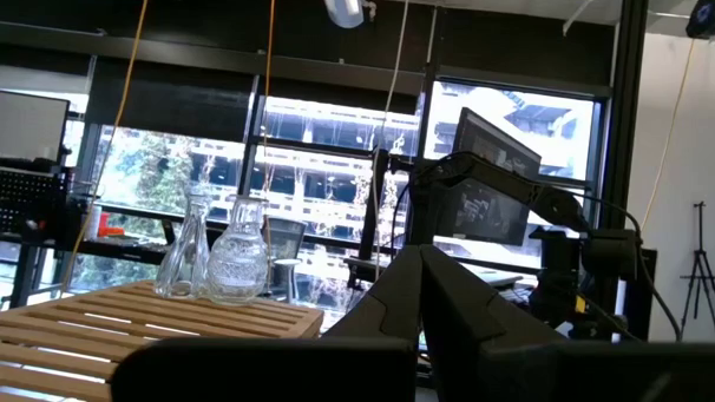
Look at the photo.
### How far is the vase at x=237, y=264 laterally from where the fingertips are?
18.5 cm to the left

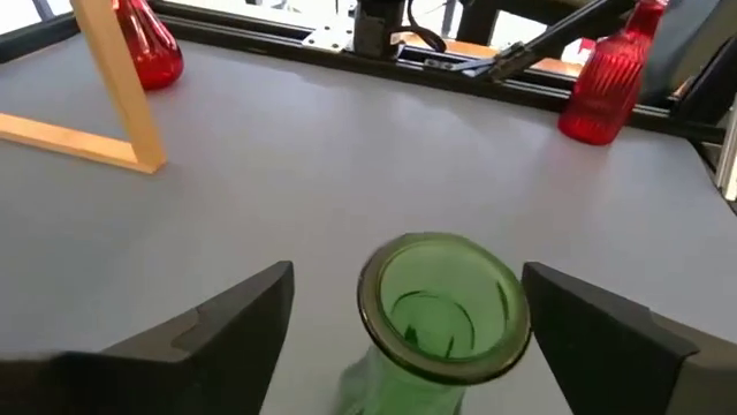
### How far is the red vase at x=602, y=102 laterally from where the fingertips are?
21.1 cm to the right

